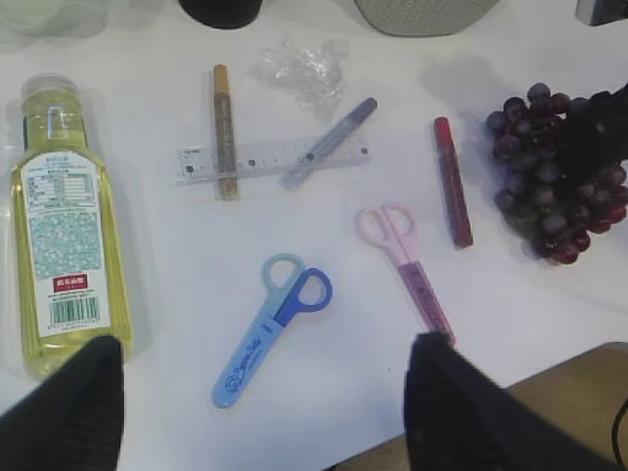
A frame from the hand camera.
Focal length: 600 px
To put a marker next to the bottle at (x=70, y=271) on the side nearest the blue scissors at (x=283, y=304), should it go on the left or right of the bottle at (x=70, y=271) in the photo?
Right.

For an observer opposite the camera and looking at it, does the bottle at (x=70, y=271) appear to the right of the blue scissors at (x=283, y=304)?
Yes.

